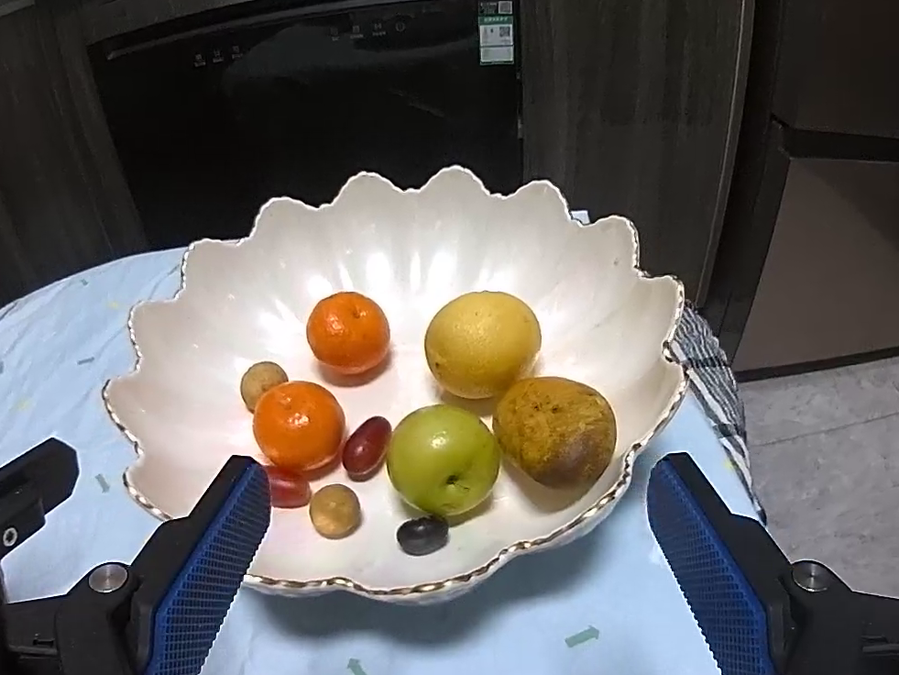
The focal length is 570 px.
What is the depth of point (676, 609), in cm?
19.9
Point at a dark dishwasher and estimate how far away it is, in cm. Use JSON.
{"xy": [313, 89], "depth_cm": 69.0}
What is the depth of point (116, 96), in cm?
65.9
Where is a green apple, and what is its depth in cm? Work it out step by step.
Position in the image: (444, 460)
Edge pixels: (391, 440), (495, 481)
Apparent size = √((495 - 391)² + (481 - 440)²) = 112 px
True size ≈ 4.7 cm
Depth = focal length · true size / apparent size = 570 · 4.7 / 112 = 23.9 cm
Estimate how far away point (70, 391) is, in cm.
32.2
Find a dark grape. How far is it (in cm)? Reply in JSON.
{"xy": [423, 534], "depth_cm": 21.9}
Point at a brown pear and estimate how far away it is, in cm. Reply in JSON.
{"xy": [553, 430], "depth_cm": 22.1}
